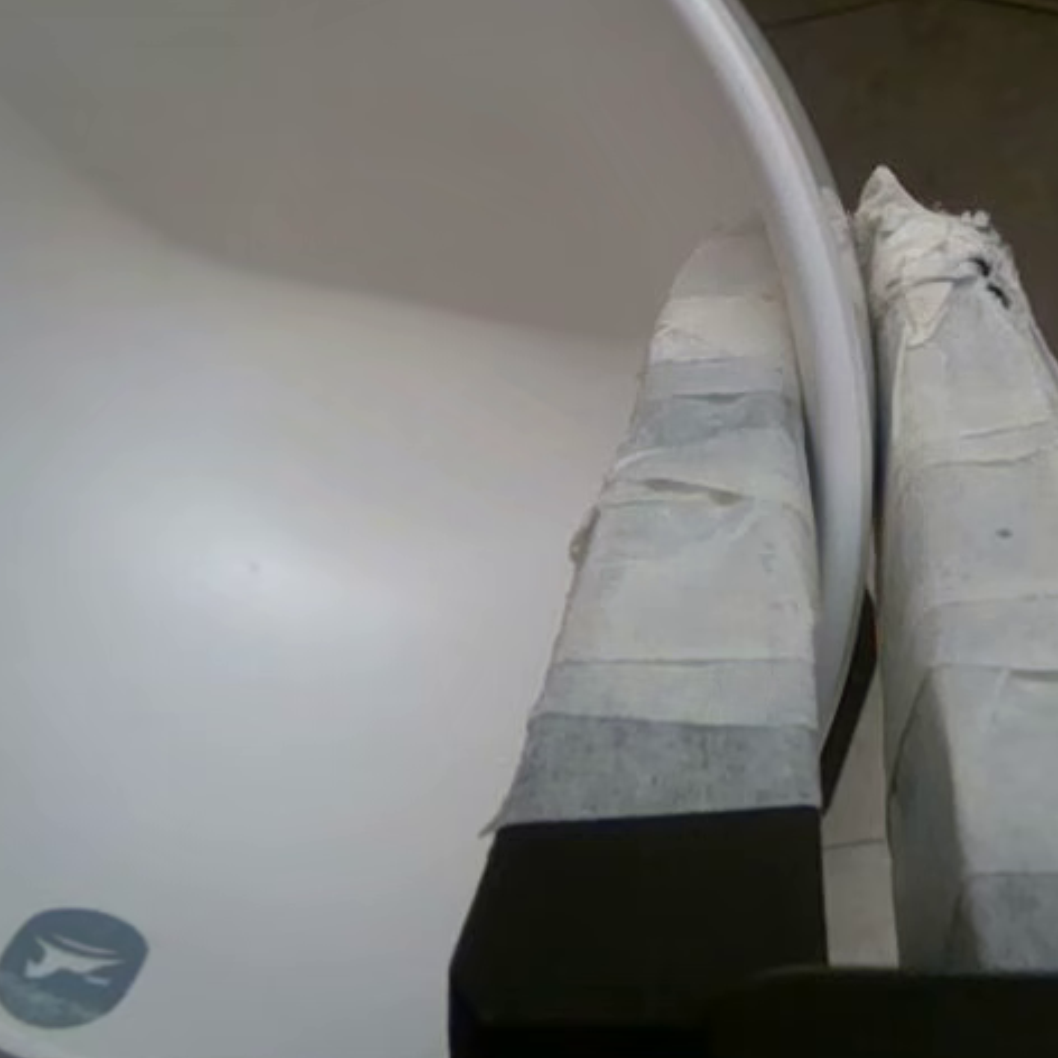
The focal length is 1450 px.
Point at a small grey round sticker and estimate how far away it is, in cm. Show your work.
Pixel: (66, 973)
Edge pixels: (16, 933), (118, 1001)
Size in pixels = √((118 - 16)² + (1001 - 933)²) = 123 px
Actual size ≈ 1.2 cm
Depth = focal length · actual size / size in pixels = 1450 · 1.2 / 123 = 14.1 cm
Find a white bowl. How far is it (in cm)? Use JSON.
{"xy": [164, 104], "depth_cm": 15.9}
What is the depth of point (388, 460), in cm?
17.4
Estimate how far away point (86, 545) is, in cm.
16.3
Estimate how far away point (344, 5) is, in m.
0.150
